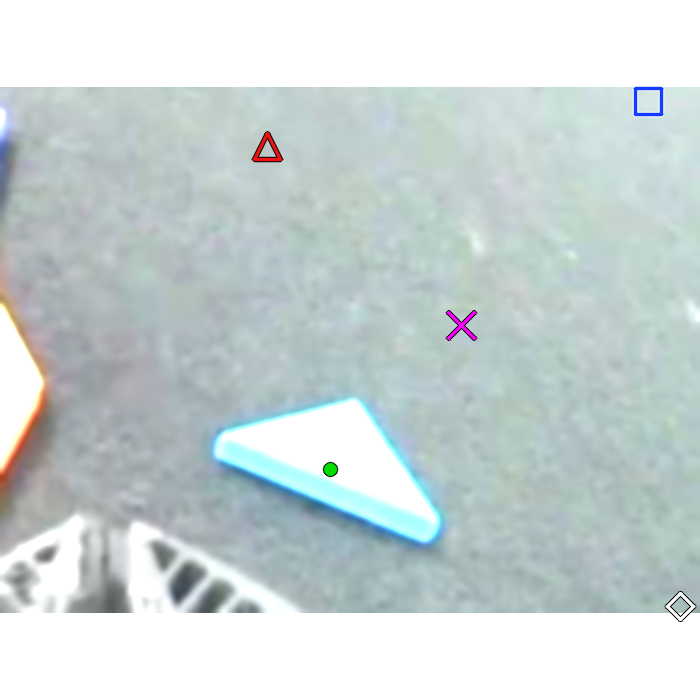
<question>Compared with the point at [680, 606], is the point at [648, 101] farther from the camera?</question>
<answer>yep</answer>
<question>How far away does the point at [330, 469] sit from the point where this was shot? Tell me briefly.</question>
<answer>25.1 cm from the camera.</answer>
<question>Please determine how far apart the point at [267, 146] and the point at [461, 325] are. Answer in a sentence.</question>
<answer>It's about 7.7 cm.</answer>
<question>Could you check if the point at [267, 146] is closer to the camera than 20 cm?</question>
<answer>nope</answer>
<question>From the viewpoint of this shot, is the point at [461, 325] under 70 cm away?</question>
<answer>yep</answer>
